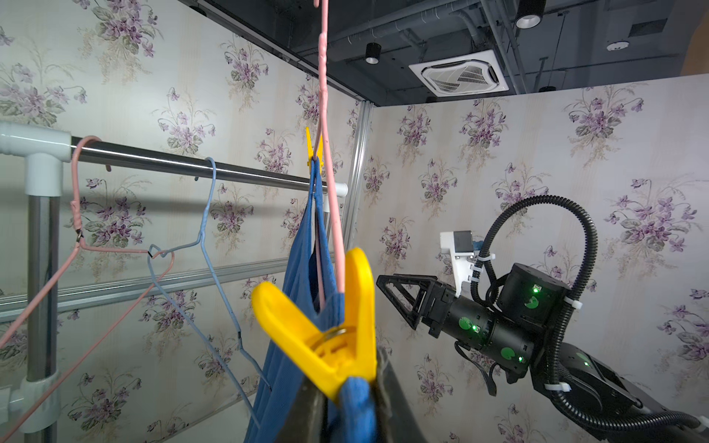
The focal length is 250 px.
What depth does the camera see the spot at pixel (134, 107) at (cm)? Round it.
Roughly 49cm.
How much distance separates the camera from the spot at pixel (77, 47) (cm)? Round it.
The spot at pixel (77, 47) sits about 42cm away.
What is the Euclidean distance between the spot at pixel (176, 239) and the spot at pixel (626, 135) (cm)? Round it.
Estimated: 101cm.
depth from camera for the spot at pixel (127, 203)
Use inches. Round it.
Approximately 20in.
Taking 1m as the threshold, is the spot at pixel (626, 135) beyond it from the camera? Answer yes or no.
No.
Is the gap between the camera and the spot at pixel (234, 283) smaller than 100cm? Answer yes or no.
Yes.
